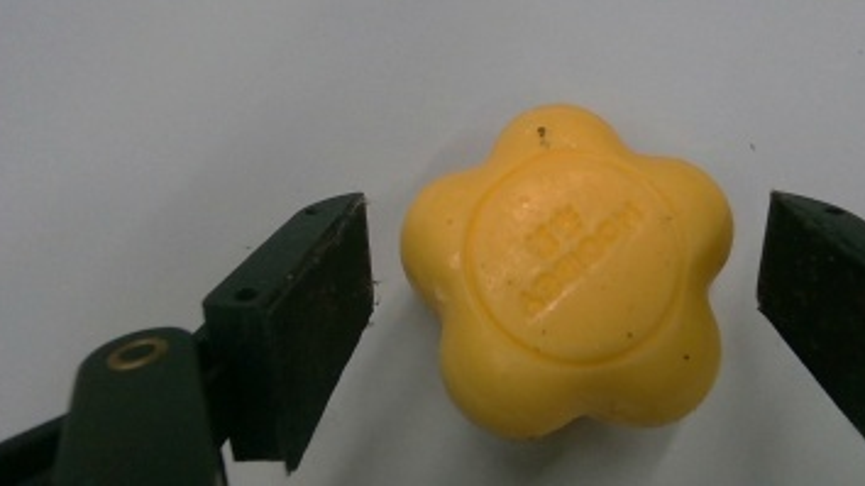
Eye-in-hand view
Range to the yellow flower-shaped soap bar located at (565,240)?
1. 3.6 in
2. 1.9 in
1
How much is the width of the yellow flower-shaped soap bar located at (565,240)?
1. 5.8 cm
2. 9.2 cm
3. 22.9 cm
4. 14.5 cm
1
